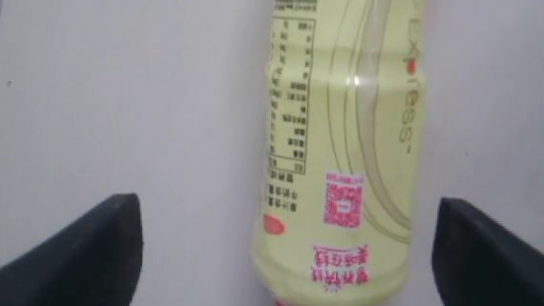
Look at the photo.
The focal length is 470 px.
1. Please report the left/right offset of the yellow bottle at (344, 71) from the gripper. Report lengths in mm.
17 millimetres right
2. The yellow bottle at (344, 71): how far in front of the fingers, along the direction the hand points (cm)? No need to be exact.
around 5 centimetres
